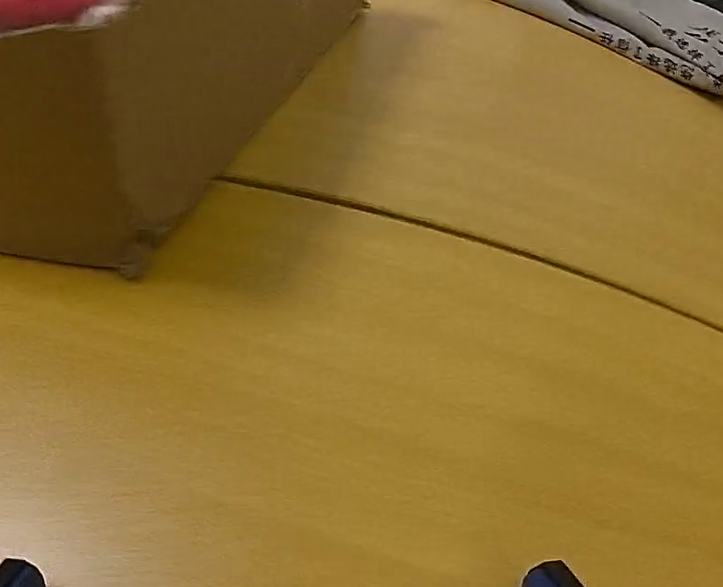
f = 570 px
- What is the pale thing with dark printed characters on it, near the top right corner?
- It looks like a piece of pale fabric or a soft bag with dark writing printed on it.
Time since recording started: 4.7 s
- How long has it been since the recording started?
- It has been 4.7 seconds since the recording started.
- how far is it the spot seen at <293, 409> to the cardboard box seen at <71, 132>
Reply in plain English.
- Just about 10.0 cm.
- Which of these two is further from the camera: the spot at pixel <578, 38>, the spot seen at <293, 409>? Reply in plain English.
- The spot at pixel <578, 38> is further away.
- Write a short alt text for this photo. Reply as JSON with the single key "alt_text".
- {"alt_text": "A brown cardboard box and a pale printed item on a yellowish wooden tabletop with a dark seam, with two dark gripper tips at the bottom edge."}
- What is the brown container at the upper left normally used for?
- It is normally used for storing, packing or shipping things.
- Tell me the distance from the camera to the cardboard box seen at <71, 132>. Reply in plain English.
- The depth is 14.1 cm.
